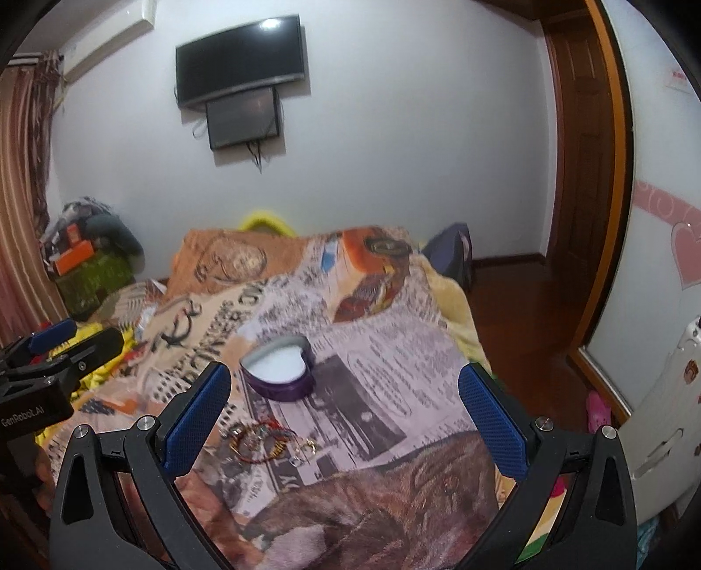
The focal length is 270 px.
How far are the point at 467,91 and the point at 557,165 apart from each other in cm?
86.1

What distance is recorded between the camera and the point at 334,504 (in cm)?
18.2

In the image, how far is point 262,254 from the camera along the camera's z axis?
0.748 meters

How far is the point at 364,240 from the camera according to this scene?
823 mm

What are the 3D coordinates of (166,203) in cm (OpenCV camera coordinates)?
(-108.1, -53.5, 135.2)

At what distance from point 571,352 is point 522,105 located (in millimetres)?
1578

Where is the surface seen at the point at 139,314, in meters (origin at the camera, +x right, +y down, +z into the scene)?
(-0.818, 0.097, 0.870)

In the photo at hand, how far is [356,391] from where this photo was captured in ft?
1.011

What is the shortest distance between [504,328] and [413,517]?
1331 mm

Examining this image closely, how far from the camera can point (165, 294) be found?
2.184 ft

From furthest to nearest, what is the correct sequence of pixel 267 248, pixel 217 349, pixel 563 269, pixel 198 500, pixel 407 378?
pixel 563 269, pixel 267 248, pixel 217 349, pixel 407 378, pixel 198 500

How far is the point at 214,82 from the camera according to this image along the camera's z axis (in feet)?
3.287

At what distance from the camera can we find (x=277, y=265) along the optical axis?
29.08 inches

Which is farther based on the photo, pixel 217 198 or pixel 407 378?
pixel 217 198

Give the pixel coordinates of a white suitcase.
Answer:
(666, 421)

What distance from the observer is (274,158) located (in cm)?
133.2

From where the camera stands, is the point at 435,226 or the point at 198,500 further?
the point at 435,226

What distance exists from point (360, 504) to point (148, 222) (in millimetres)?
1856
